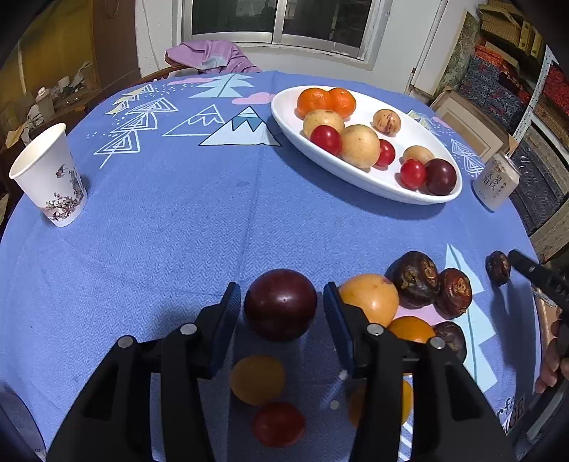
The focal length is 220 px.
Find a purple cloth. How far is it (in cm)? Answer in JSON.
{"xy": [210, 57], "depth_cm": 67.2}
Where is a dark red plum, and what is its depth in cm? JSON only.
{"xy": [280, 305], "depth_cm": 9.9}
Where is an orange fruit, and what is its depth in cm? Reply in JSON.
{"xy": [370, 298], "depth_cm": 10.8}
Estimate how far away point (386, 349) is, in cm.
6.3
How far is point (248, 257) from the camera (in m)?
0.146
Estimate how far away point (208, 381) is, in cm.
9.9
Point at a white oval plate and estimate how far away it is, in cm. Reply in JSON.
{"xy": [373, 183], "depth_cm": 15.5}
